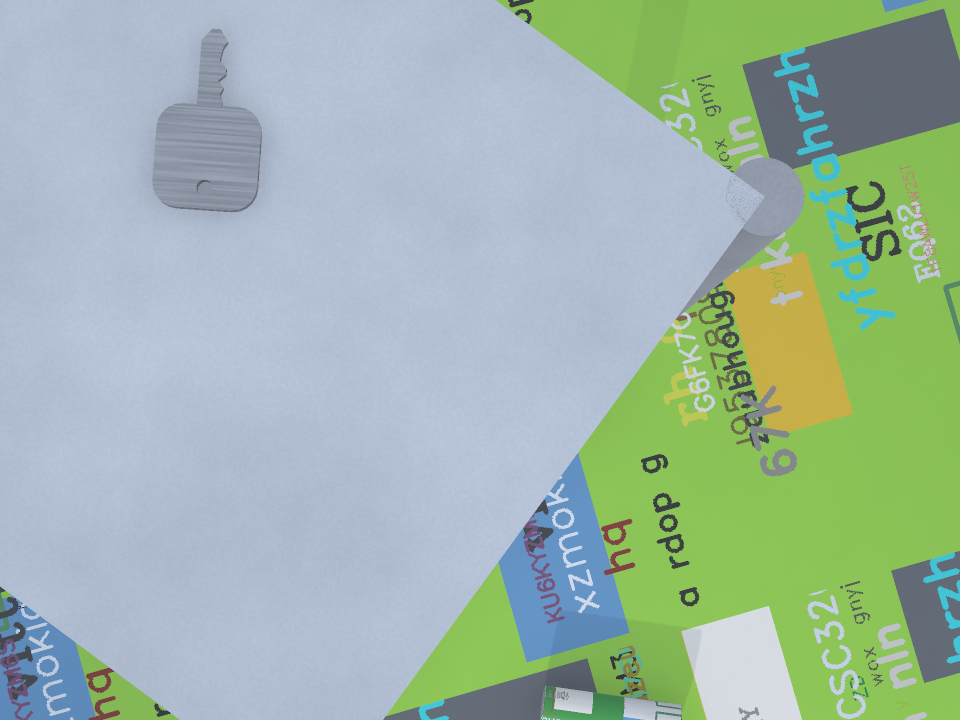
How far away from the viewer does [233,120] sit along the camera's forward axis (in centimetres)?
57.1

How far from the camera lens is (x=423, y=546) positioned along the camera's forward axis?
0.569 meters

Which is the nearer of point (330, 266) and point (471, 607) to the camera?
point (330, 266)

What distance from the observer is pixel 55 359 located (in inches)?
22.44

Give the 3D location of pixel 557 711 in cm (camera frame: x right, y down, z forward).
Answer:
(3.9, 17.7, 114.9)

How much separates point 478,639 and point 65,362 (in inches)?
24.67

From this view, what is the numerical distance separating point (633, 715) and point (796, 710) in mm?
88

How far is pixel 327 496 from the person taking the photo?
1.867ft

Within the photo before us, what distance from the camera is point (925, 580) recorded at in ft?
3.867

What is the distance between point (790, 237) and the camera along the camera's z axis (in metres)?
1.189

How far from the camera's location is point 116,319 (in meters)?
0.571

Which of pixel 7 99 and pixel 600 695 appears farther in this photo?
pixel 600 695

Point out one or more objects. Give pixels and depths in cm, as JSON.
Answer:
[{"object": "key", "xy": [208, 144], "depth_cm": 57.1}]

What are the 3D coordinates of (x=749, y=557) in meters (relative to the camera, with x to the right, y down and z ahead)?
(0.139, 0.102, 1.177)

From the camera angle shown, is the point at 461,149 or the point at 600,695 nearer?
the point at 461,149

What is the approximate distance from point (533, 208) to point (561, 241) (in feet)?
0.036

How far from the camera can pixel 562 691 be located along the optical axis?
115.5 cm
